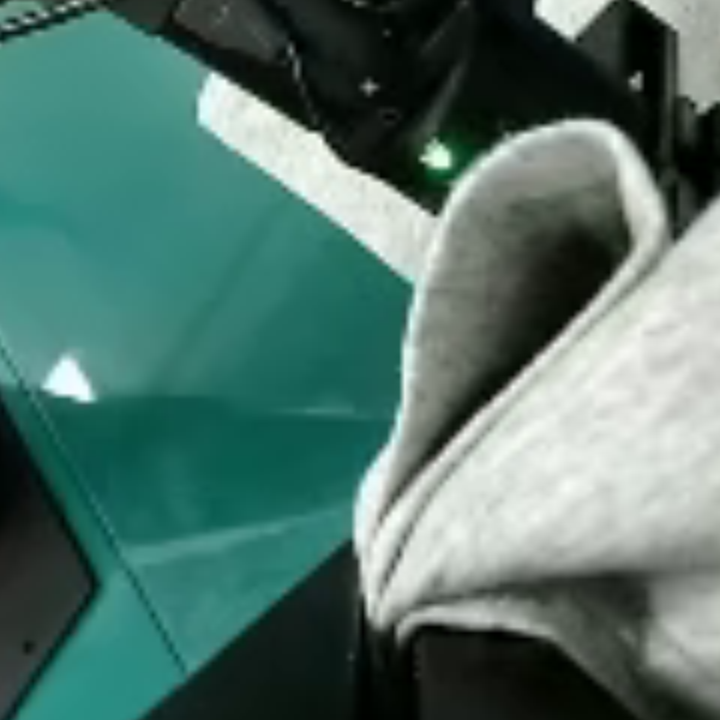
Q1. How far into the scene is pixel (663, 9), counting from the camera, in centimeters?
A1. From where the picture was taken, pixel (663, 9) is about 46.6 centimeters away.

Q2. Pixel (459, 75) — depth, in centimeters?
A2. The distance from the camera to pixel (459, 75) is 33.6 centimeters.

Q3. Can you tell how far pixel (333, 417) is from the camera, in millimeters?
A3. From the lens, pixel (333, 417) is about 558 millimeters away.

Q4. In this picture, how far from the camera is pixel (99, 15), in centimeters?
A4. Pixel (99, 15) appears at a camera distance of 70.0 centimeters.

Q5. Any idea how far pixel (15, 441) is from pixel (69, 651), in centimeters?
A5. The vector from pixel (15, 441) to pixel (69, 651) has a length of 11.5 centimeters.

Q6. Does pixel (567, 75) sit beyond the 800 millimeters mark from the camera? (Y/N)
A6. N

